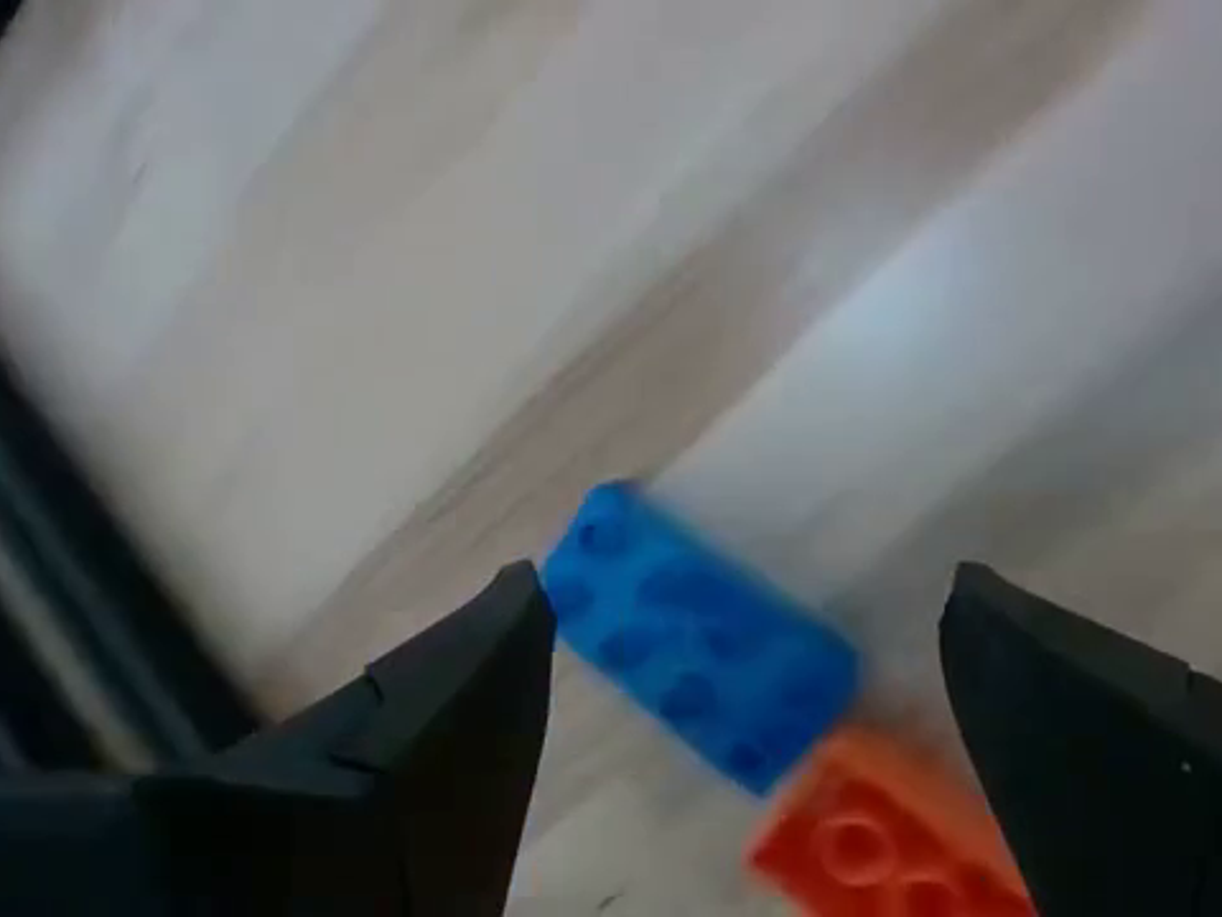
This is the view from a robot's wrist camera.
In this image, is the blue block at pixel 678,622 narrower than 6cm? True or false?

True

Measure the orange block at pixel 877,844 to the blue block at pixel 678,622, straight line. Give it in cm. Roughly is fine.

5cm

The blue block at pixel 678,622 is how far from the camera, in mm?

154mm

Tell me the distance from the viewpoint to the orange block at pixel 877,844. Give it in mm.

149mm

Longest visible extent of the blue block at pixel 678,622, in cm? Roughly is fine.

6cm

